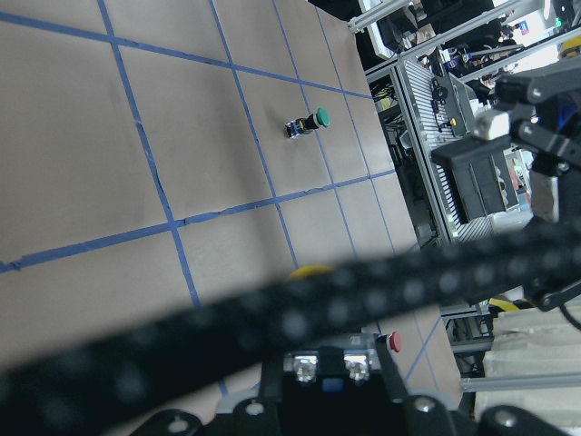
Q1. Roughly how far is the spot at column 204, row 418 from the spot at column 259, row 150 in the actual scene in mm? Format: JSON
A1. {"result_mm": 475}

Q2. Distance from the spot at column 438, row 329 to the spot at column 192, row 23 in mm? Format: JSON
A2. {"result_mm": 1071}

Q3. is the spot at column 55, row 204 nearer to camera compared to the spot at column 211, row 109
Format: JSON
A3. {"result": true}

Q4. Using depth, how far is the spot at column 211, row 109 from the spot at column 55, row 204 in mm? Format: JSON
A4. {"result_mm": 299}

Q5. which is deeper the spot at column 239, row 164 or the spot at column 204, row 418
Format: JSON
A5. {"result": "spot at column 239, row 164"}

